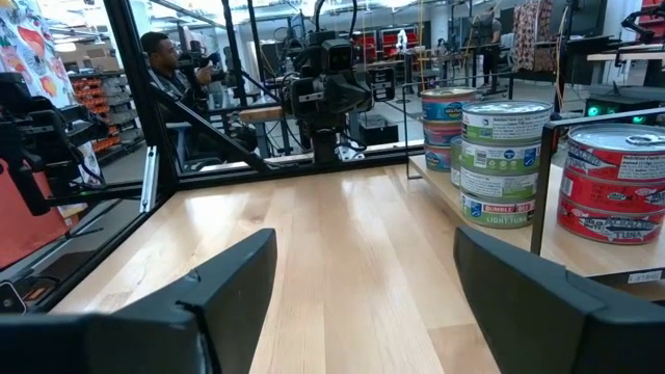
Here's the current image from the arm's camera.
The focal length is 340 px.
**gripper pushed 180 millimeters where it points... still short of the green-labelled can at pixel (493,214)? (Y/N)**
Y

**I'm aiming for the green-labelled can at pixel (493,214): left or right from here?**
right

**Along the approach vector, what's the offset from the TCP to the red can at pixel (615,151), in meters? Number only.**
0.19

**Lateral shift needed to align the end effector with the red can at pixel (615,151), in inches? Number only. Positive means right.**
+10

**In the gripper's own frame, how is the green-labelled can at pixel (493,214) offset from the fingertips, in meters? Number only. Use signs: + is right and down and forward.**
[+0.17, +0.10, +0.24]

